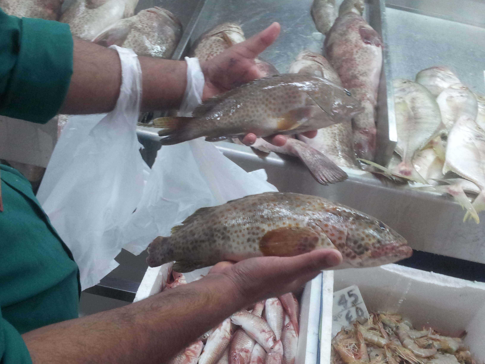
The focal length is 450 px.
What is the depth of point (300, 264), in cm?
49.4
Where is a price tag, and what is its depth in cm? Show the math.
Position in the image: (347, 308)
Edge pixels: (332, 337), (357, 287)
Size in the image = √((357 - 332)² + (337 - 287)²) = 56 px
True size ≈ 11.0 cm
Distance from the camera = focal length · true size / size in the image = 450 · 11.0 / 56 = 88.4 cm
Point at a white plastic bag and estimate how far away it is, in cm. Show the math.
Position in the image: (97, 177)
Edge pixels: (81, 286), (124, 49)
Size in the image = √((124 - 81)² + (286 - 49)²) = 241 px
True size ≈ 36.3 cm
Distance from the camera = focal length · true size / size in the image = 450 · 36.3 / 241 = 67.8 cm
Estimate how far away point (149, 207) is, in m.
0.73
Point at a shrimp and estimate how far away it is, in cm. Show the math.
Position in the image: (411, 343)
Edge pixels: (397, 329), (430, 356)
Size in the image = √((430 - 397)² + (356 - 329)²) = 43 px
True size ≈ 8.1 cm
Distance from the camera = focal length · true size / size in the image = 450 · 8.1 / 43 = 84.8 cm
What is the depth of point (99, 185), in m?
0.68
